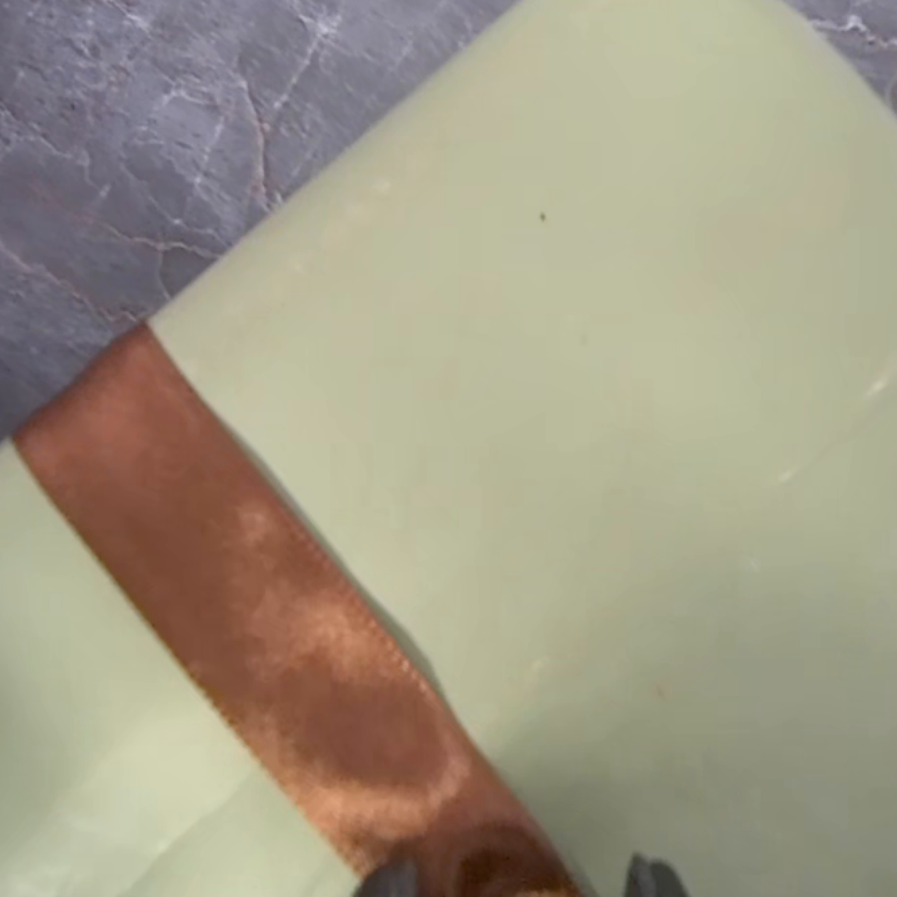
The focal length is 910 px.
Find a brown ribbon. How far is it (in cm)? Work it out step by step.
Location: (201, 542)
Edge pixels: (317, 829), (460, 726)
Apparent span = √((460 - 317)² + (829 - 726)²) = 176 px
Real span ≈ 1.8 cm
Depth = focal length · real span / apparent span = 910 · 1.8 / 176 = 9.3 cm
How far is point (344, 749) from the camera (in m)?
0.098
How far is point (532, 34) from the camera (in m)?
0.118
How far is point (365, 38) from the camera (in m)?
0.189
